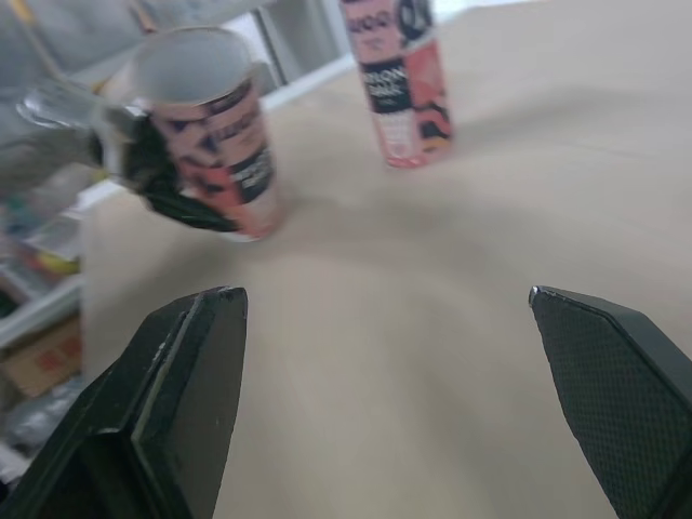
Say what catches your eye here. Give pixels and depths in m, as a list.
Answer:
- held tube (217,140): 0.277 m

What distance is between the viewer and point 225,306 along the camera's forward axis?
8.2 cm

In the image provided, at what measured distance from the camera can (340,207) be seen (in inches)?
13.95

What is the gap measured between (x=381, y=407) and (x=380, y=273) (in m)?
0.10

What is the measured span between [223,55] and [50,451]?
272 mm

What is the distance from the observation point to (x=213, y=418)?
0.07 m

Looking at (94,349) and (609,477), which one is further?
(94,349)

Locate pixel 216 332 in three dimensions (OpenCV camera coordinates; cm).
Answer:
(-2.3, 1.2, 7.5)

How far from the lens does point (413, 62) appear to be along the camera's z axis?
32.0cm

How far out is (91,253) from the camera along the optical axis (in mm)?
472

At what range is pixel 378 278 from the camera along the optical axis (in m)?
0.26

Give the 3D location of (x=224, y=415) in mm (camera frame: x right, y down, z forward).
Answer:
(-22, 28, 78)

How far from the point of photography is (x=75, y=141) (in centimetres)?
32.6

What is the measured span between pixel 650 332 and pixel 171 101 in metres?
0.27

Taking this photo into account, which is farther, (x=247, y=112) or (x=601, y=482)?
(x=247, y=112)

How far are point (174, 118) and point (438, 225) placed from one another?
18.3 centimetres

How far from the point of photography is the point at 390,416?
0.18 metres
